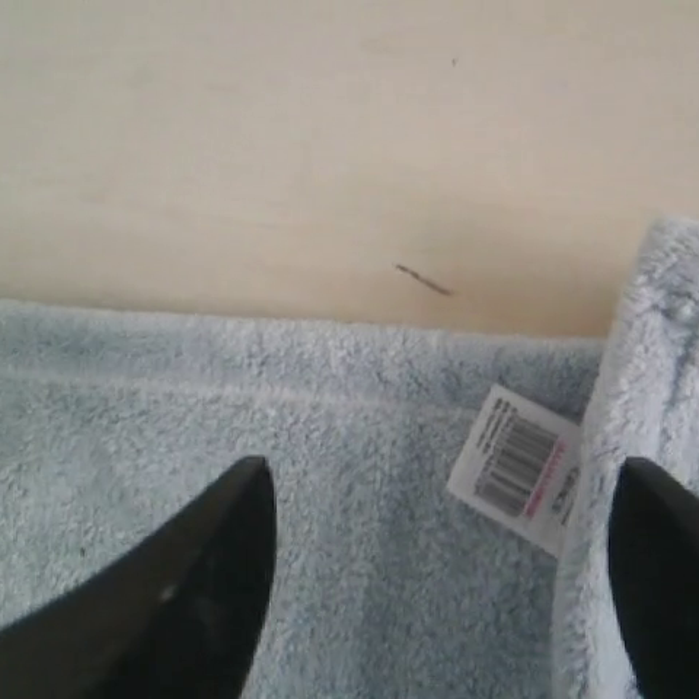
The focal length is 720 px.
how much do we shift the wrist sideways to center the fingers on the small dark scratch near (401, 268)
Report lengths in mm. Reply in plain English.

Compared with the fingertips, the small dark scratch near (401, 268) sits off to the side by 12mm to the left.

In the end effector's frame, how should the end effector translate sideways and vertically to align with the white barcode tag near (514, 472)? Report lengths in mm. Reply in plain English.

The in-plane displacement from the gripper axis to the white barcode tag near (514, 472) amounts to 18mm to the right and 27mm down.

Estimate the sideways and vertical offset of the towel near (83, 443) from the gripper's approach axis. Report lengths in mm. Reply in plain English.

To line the gripper up with the towel near (83, 443) in its own frame, it should move 104mm to the left and 35mm down.

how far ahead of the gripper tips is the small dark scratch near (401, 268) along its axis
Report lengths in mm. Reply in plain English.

The forward distance from the fingertips along the tool axis to the small dark scratch near (401, 268) is 85mm.

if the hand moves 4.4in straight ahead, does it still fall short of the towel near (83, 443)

no

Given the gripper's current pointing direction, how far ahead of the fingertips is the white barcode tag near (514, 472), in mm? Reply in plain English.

The approach depth from the fingertips to the white barcode tag near (514, 472) is about 54mm.

